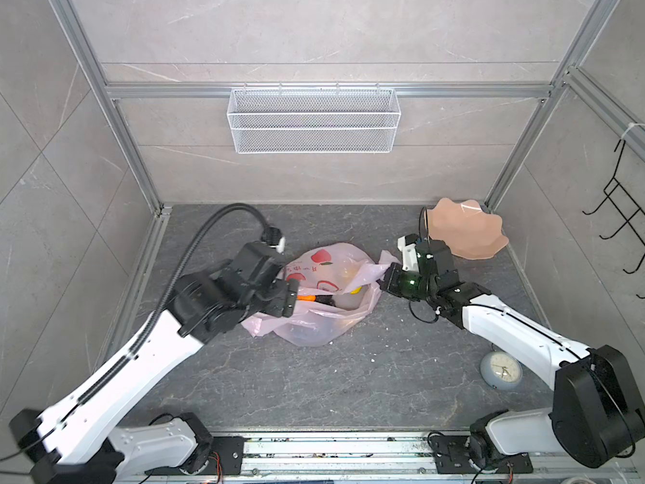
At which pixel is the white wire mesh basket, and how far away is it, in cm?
(359, 126), 95.1 cm
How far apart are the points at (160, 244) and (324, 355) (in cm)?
63.1
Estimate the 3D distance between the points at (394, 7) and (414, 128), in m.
0.339
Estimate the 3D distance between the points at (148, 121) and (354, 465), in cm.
102.6
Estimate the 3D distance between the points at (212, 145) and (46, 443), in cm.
85.2
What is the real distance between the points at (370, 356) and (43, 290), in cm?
76.1
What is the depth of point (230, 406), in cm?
82.1
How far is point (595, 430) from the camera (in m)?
0.421
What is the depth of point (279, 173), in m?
1.168
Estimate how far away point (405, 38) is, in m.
0.845
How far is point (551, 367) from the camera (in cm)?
46.5
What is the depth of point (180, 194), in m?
1.229
